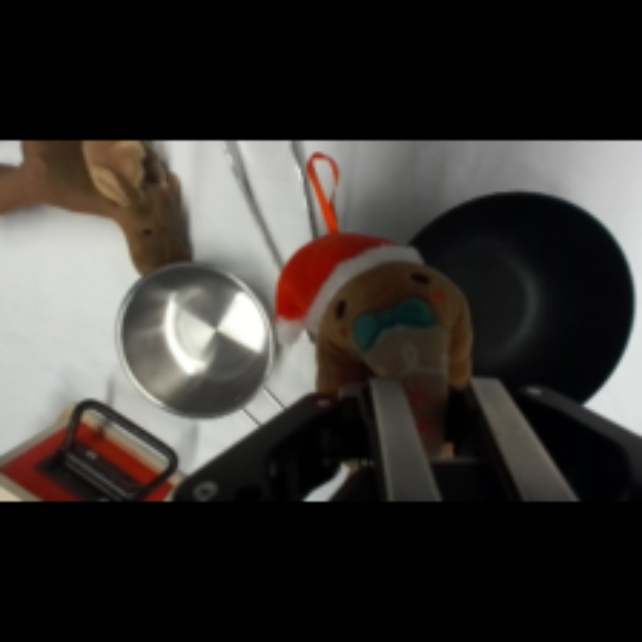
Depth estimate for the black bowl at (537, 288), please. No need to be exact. 29 centimeters.
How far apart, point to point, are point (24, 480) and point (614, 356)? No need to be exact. 46 centimeters.
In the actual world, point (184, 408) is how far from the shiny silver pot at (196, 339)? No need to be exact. 7 centimeters.
